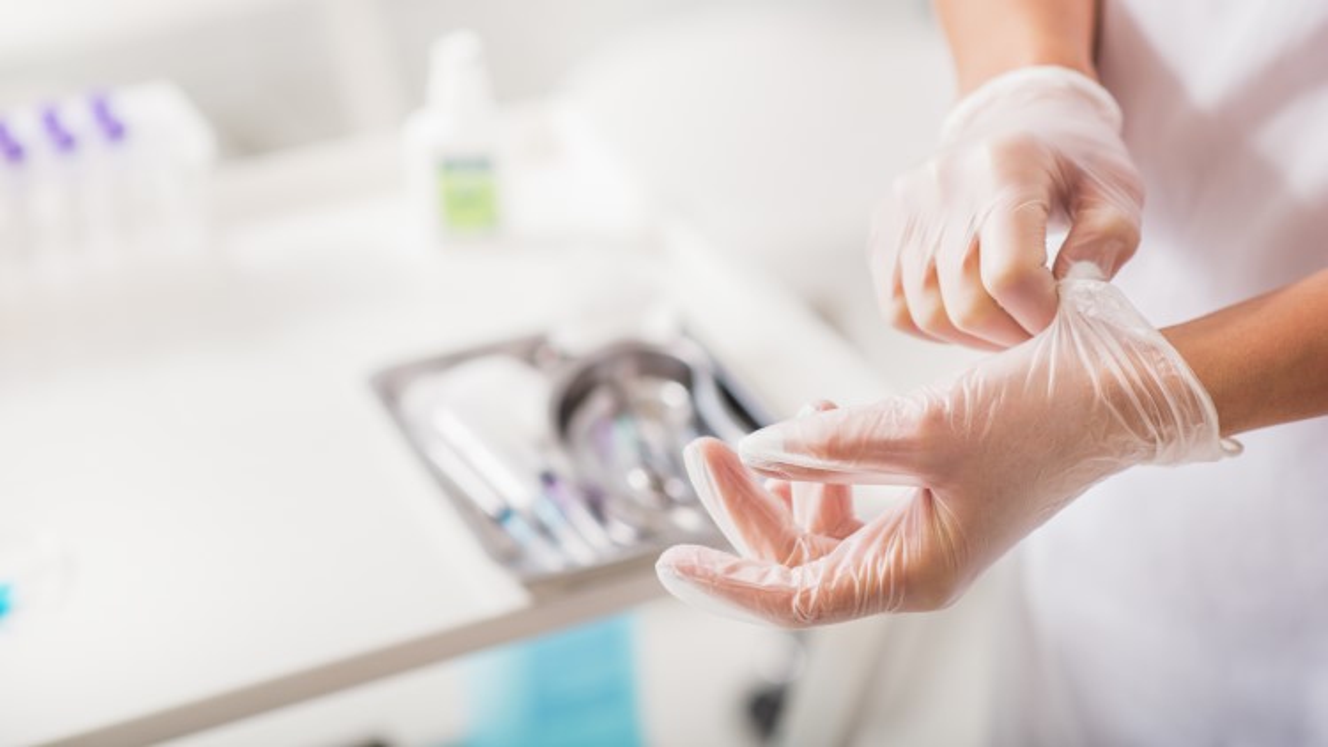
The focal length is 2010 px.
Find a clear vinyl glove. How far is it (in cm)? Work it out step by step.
Location: (949, 468)
Edges: (668, 585), (1183, 361)
Span in pixels = sqrt((1183 - 668)^2 + (585 - 361)^2) = 562 px
True span ≈ 20.2 cm
Depth = focal length * true span / span in pixels = 2010 * 20.2 / 562 = 72.2 cm
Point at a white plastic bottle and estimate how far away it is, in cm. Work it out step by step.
Location: (454, 147)
Edges: (450, 245), (459, 30)
Span in pixels = sqrt((459 - 450)^2 + (245 - 30)^2) = 215 px
True span ≈ 13.6 cm
Depth = focal length * true span / span in pixels = 2010 * 13.6 / 215 = 127.1 cm
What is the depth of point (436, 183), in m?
1.30
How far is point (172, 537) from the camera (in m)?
1.06
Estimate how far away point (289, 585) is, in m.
1.02
